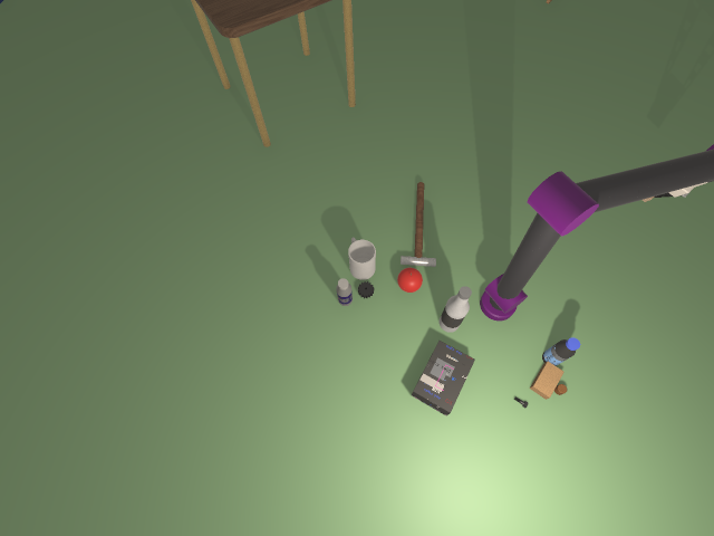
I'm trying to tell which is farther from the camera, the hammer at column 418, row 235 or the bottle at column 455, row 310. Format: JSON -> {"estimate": "hammer"}
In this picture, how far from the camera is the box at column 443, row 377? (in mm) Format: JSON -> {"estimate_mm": 1074}
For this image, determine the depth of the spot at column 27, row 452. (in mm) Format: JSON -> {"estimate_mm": 1080}
